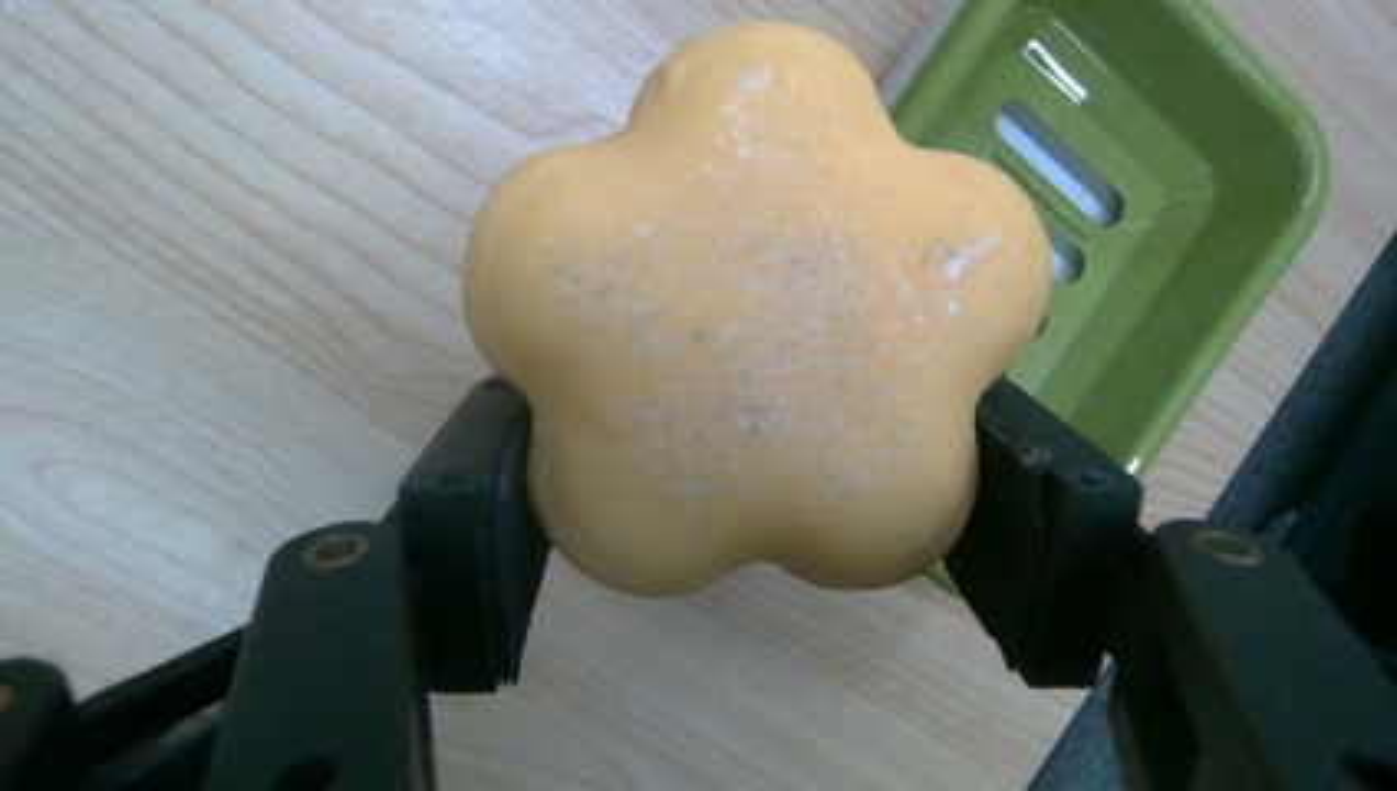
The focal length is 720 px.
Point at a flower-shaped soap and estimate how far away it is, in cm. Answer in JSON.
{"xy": [759, 278], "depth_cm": 6.9}
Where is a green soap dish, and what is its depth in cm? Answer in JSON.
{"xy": [1111, 97], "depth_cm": 17.2}
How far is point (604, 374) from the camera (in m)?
0.070
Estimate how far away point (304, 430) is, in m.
0.157
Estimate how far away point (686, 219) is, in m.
0.068
